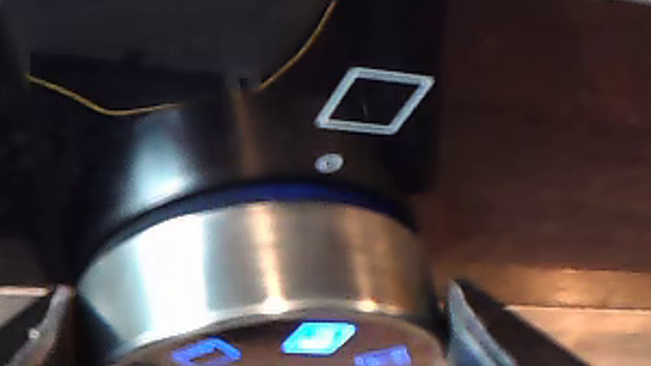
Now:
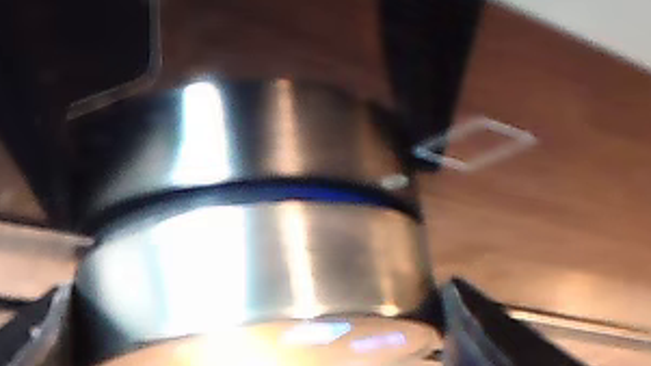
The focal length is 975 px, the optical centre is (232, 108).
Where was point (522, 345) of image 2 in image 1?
on the gripper
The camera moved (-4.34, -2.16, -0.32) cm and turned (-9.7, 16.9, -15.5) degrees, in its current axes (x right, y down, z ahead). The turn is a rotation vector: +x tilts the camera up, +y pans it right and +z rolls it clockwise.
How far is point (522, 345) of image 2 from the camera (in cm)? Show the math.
In image 1: it moves with the camera, so can't triangulate
Depth ≈ 10.9 cm
